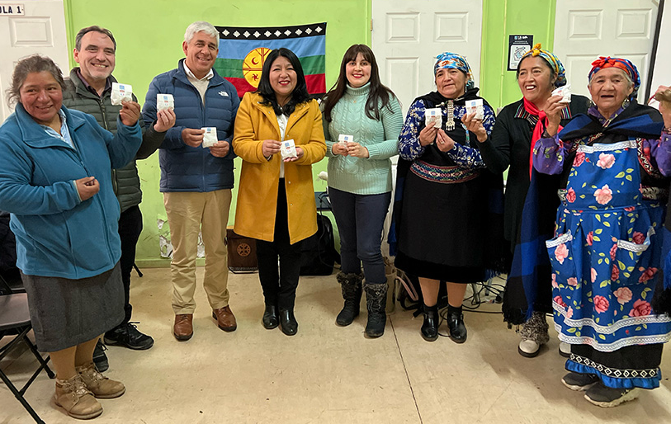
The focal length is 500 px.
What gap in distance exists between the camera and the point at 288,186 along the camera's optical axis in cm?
287

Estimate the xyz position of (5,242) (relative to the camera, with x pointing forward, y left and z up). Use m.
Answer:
(2.88, 1.92, -0.18)

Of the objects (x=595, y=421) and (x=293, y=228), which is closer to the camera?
(x=595, y=421)

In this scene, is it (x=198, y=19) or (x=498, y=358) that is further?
(x=198, y=19)

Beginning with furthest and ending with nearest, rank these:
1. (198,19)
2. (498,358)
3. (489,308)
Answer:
1. (198,19)
2. (489,308)
3. (498,358)

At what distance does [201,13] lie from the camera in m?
4.29

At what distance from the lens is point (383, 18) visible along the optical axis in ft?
14.1

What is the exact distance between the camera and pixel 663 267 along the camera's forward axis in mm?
2038

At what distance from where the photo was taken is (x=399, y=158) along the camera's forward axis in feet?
9.71

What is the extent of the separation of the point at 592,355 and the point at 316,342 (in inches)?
58.0

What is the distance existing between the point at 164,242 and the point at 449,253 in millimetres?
2784

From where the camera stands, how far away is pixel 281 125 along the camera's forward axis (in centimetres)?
287

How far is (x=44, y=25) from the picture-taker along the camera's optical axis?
4.20 metres

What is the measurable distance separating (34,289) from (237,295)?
178 centimetres

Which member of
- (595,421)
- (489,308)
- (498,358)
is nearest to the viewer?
(595,421)

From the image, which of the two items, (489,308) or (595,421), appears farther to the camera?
(489,308)

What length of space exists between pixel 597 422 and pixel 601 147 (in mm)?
1214

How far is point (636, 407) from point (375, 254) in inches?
59.1

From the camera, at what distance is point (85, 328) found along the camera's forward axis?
2.17 m

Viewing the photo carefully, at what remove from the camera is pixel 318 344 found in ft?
9.67

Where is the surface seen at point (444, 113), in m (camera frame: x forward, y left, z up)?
(2.71, -0.59, 0.54)

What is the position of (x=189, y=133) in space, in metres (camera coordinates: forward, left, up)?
(2.70, 0.80, 0.43)

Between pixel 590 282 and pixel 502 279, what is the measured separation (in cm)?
176
